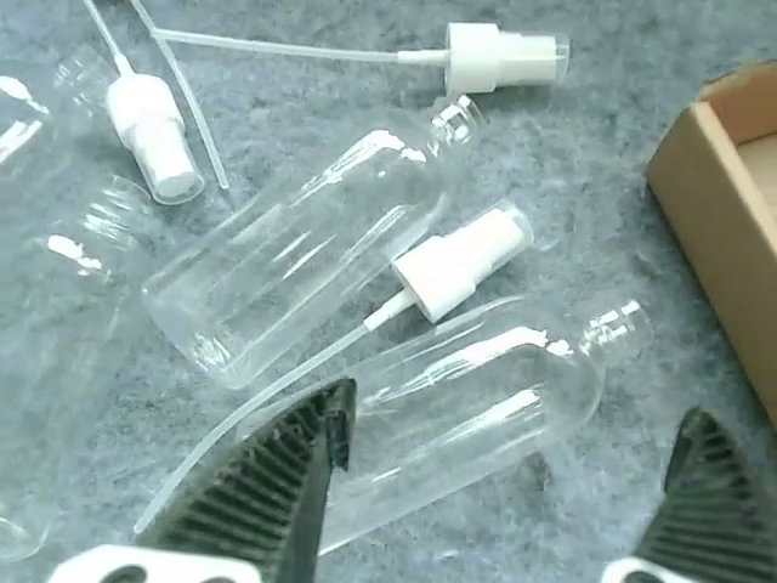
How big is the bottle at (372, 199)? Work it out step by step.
Actual span ≈ 12.9 cm
Edge pixels: (177, 347), (479, 119)
Span in the image = √((479 − 177)² + (347 − 119)²) = 378 px
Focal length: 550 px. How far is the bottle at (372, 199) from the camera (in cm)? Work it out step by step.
Distance from the camera = focal length × actual span ÷ span in the image = 550 × 12.9 ÷ 378 = 18.8 cm
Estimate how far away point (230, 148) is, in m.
0.201
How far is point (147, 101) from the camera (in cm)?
18.7
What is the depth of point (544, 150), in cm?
19.2
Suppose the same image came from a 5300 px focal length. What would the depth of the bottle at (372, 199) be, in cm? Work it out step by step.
Distance from the camera = focal length × actual span ÷ span in the image = 5300 × 12.9 ÷ 378 = 180.9 cm
